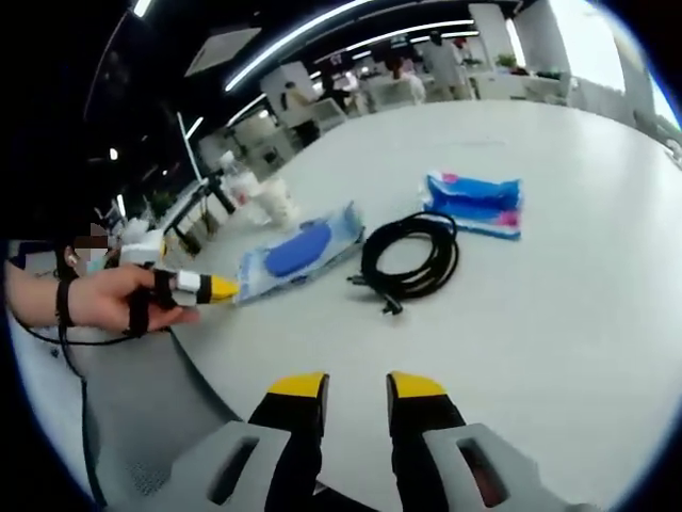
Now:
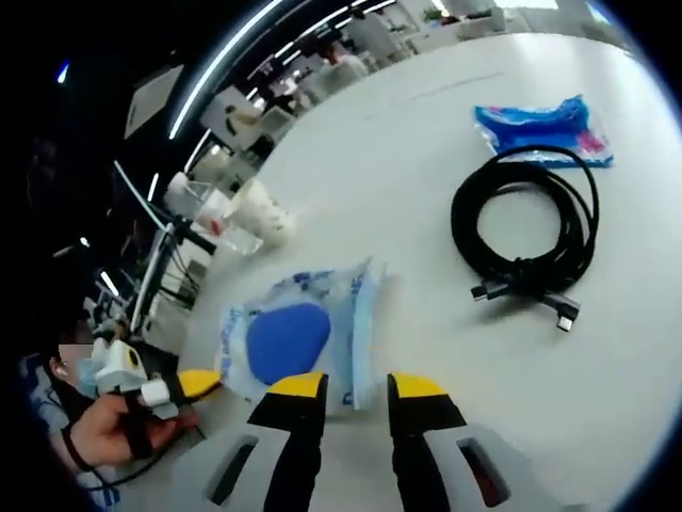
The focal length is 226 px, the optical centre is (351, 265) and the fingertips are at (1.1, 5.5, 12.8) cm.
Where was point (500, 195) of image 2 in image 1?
[408, 238]
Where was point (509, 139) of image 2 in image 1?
[442, 203]
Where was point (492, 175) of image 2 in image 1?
[407, 224]
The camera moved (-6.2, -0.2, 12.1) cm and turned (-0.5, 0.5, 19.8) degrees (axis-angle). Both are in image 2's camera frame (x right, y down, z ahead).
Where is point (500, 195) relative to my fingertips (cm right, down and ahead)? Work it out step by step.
Same point in image 1: (408, 238)
Lens distortion: too large to triangulate
Depth ≈ 13.7 cm
Right of the camera ≈ 11.1 cm
Down from the camera ≈ -5.3 cm
Offset = (right, down, depth) - fingertips = (11.1, -5.3, 13.7) - (1.1, 5.5, 12.8) = (10.0, -10.8, 0.9) cm
Is that point where the fingertips would close? no
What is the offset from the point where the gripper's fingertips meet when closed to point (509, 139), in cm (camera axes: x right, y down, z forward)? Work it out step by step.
Same point in image 1: (442, 203)
Lens distortion: too large to triangulate
Depth ≈ 14.0 cm
Right of the camera ≈ 14.0 cm
Down from the camera ≈ -11.2 cm
Offset = (right, down, depth) - fingertips = (14.0, -11.2, 14.0) - (1.1, 5.5, 12.8) = (12.9, -16.7, 1.2) cm
Is that point where the fingertips would close? no
